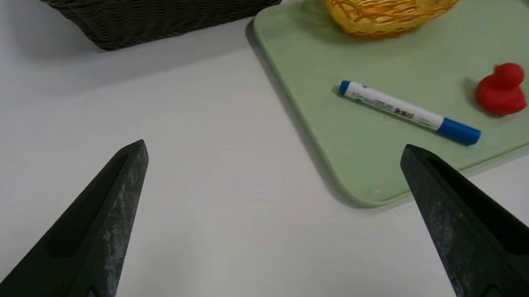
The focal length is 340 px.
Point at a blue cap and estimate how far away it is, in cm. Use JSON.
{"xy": [459, 131], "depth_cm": 33.4}
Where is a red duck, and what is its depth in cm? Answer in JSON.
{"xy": [500, 90], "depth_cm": 34.7}
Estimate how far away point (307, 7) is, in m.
0.418
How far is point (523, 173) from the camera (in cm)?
33.3
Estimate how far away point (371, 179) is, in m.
0.318
